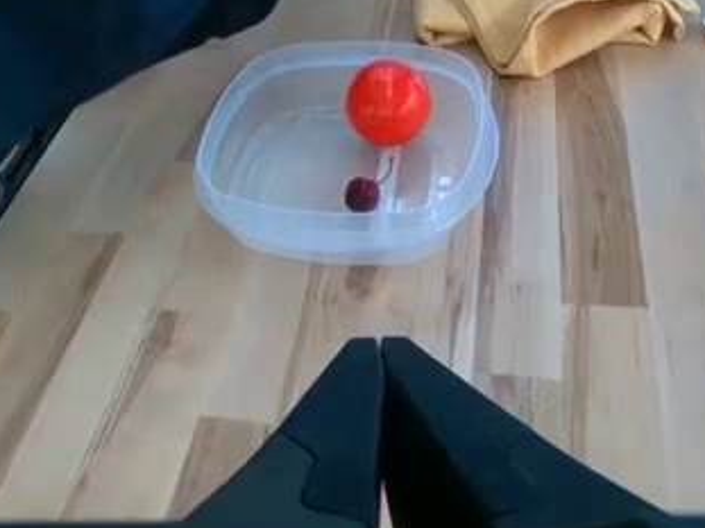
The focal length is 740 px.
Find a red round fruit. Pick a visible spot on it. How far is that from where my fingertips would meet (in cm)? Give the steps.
Where the fingertips would meet: at (385, 367), depth: about 10.9 cm
Red round fruit: at (388, 96), depth: about 45.6 cm
Forward = object depth - fingertip depth = 45.6 - 10.9 = 34.7 cm
Right of the fingertips: about 3.6 cm
Down from the fingertips: about -10.8 cm
Distance = sqrt(forward^2 + right^2 + down^2) = sqrt(34.7^2 + 3.6^2 + (-10.8)^2) = 36.5 cm
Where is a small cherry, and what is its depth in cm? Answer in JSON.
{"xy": [363, 191], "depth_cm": 44.9}
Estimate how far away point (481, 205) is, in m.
0.458
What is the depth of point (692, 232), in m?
0.425
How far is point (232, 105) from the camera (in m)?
0.508
